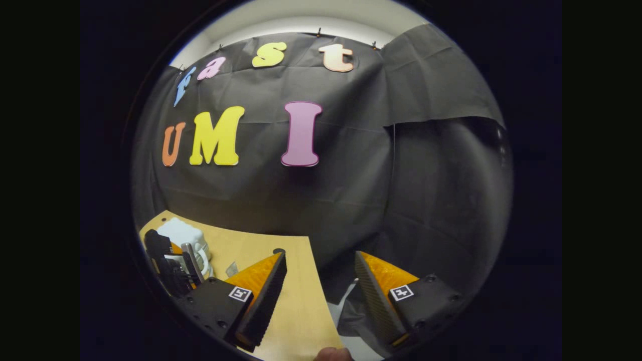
Q: Work out whether the point at x=346, y=265 or the point at x=258, y=188 is the more distant one.
A: The point at x=346, y=265 is the farther one.
Q: Determine the distance from the point at x=321, y=244 to the point at x=346, y=265. Round it.
A: roughly 27 cm
Q: From the camera, how far is the point at x=284, y=205? Round it.
A: Its depth is about 78 cm.
Q: What depth does the camera see the point at x=321, y=244 at? Round it.
A: I'd estimate 87 cm.
Q: please estimate depth for the point at x=259, y=235
Round it.
A: It's about 77 cm away.
Q: what is distance of the point at x=344, y=74 to the camera
Round it.
A: Close to 63 cm.
Q: Give an estimate of the distance between the point at x=259, y=235 and the point at x=356, y=145. Round it.
A: I'd say 70 cm.
Q: Less than 30 cm from the camera: is that where the point at x=356, y=145 is?
A: nope
